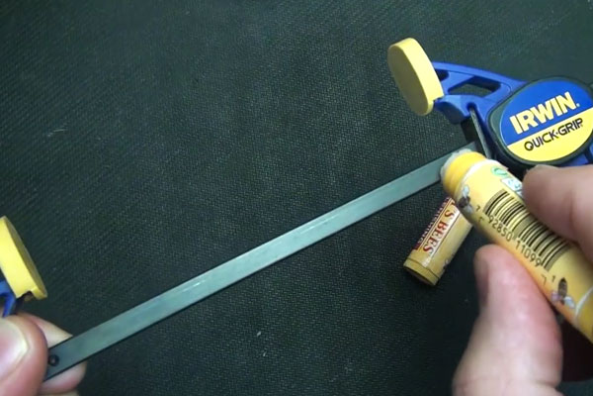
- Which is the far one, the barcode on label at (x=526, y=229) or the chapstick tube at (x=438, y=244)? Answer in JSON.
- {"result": "chapstick tube"}
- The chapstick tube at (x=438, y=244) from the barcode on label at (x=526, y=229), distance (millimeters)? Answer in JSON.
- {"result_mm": 156}
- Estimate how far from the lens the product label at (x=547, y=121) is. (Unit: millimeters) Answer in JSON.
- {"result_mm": 339}
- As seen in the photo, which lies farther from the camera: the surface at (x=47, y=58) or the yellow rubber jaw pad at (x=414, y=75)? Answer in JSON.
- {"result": "surface at (x=47, y=58)"}
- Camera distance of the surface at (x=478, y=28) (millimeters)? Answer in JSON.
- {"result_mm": 504}
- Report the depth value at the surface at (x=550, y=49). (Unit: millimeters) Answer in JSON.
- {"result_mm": 499}
